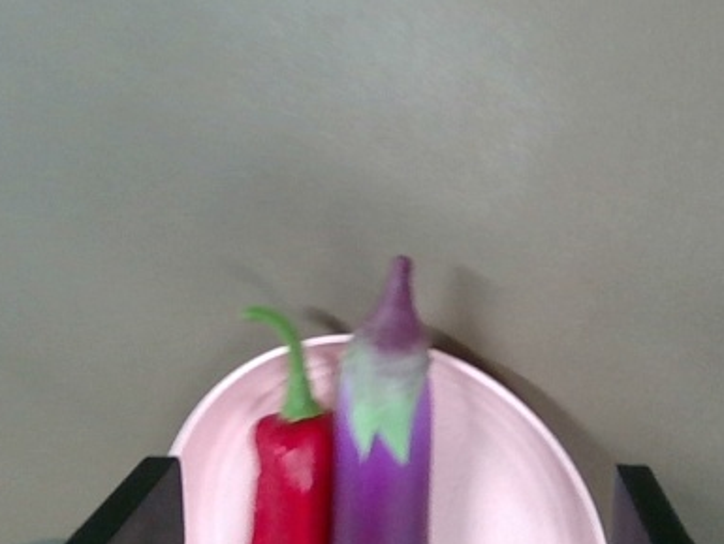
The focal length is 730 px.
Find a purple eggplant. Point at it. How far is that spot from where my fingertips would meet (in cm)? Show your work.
Where the fingertips would meet: at (398, 506), depth: about 16.4 cm
Purple eggplant: at (382, 505), depth: about 26.5 cm
Ahead = object depth - fingertip depth = 26.5 - 16.4 = 10.1 cm
Right of the fingertips: about -1.2 cm
Down from the fingertips: about 3.8 cm
Straight-line distance = sqrt(ahead^2 + right^2 + down^2) = sqrt(10.1^2 + (-1.2)^2 + 3.8^2) = 10.9 cm
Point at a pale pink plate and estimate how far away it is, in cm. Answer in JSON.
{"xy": [514, 524], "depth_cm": 30.6}
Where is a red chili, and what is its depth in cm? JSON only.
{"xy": [284, 535], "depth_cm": 29.3}
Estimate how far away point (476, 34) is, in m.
0.304
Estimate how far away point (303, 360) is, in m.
0.302
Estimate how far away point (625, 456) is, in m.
0.299
